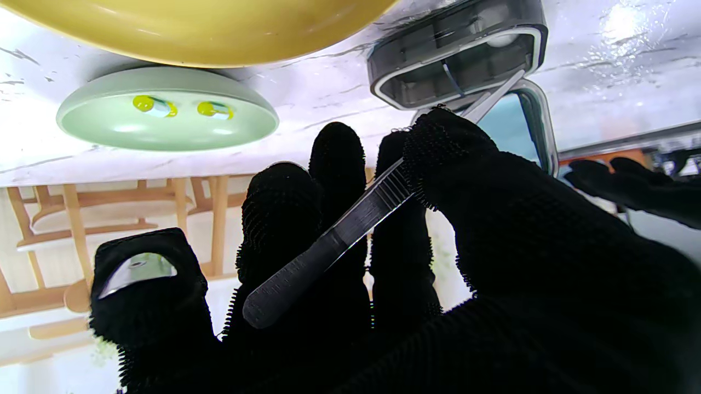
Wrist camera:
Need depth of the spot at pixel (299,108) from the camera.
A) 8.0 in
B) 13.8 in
A
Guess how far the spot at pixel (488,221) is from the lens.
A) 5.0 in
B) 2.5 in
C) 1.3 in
B
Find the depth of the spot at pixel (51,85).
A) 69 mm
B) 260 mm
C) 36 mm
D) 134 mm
D
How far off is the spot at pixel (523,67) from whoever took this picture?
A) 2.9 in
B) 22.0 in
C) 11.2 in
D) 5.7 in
D
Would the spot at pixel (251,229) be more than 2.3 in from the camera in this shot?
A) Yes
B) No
A
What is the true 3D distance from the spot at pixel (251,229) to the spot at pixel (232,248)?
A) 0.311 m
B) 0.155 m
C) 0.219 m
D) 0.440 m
D
